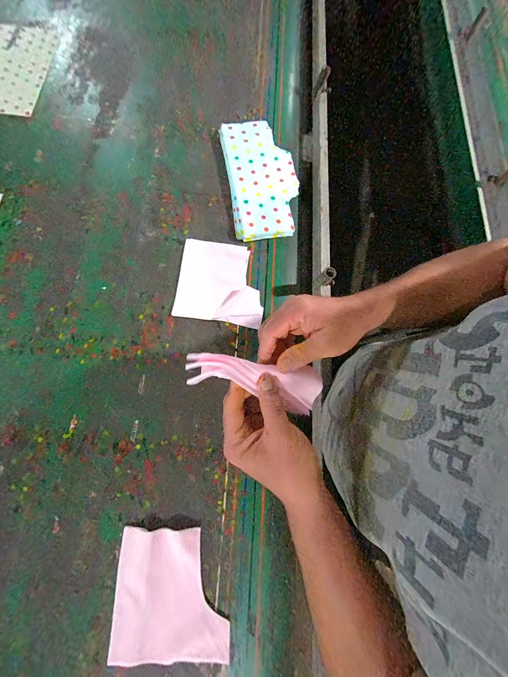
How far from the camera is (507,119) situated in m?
0.699

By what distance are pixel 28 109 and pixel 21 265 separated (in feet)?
1.351

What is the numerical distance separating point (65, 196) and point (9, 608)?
0.712 metres

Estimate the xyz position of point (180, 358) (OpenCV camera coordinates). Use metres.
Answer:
(-0.137, 0.033, 0.477)

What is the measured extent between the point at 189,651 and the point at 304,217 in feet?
2.459

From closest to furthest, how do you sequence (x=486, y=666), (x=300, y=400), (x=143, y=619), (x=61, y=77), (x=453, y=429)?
(x=486, y=666), (x=453, y=429), (x=300, y=400), (x=143, y=619), (x=61, y=77)

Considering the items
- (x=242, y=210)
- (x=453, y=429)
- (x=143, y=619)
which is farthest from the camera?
(x=242, y=210)

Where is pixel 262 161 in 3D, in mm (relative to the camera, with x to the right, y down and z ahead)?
(15, -391, 555)

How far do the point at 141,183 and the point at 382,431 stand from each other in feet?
2.087

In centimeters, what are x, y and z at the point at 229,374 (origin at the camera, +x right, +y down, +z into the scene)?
(-2.8, 3.7, 29.1)

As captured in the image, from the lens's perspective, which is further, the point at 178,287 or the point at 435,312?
the point at 178,287

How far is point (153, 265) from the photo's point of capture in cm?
50.8

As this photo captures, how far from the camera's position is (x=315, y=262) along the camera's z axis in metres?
0.551

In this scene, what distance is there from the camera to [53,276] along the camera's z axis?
49.1 centimetres

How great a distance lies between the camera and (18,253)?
492mm

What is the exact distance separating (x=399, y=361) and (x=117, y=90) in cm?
86.7

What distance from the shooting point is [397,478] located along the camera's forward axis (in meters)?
0.271

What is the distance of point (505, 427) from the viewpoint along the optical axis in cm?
20.7

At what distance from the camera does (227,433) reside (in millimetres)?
290

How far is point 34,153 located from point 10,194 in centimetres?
11.3

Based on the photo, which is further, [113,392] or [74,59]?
[74,59]

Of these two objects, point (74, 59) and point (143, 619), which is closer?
point (143, 619)

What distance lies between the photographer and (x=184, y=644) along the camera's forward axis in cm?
39.5
